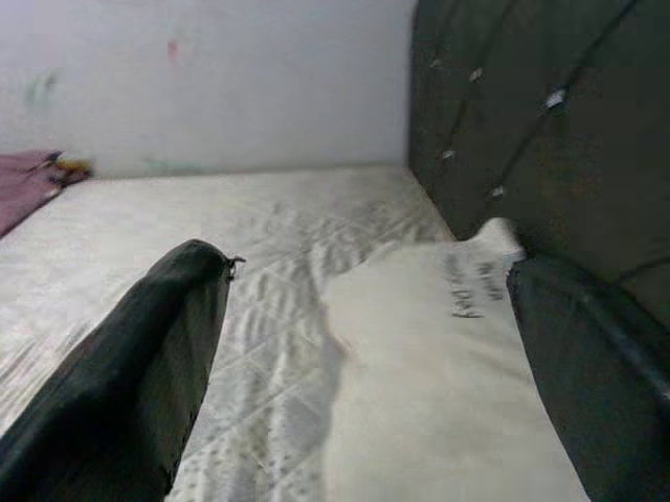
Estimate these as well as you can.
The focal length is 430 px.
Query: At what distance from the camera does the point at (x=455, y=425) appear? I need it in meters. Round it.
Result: It's 0.36 m away.
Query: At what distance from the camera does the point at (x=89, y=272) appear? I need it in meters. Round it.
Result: It's 0.92 m away.
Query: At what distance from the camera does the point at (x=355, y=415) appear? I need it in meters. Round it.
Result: It's 0.42 m away.
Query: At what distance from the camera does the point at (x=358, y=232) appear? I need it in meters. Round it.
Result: It's 1.03 m away.
